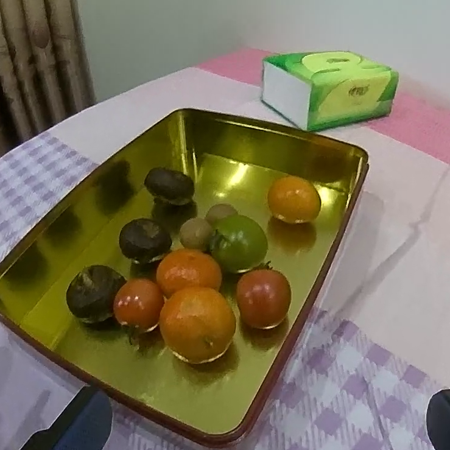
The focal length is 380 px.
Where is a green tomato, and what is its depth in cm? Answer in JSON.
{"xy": [237, 246], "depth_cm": 23.1}
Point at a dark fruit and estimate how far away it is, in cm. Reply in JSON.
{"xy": [91, 293], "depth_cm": 20.6}
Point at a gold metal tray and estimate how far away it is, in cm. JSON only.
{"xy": [234, 158], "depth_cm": 32.9}
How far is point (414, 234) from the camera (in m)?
0.28
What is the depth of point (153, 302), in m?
0.21
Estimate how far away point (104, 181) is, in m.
0.26
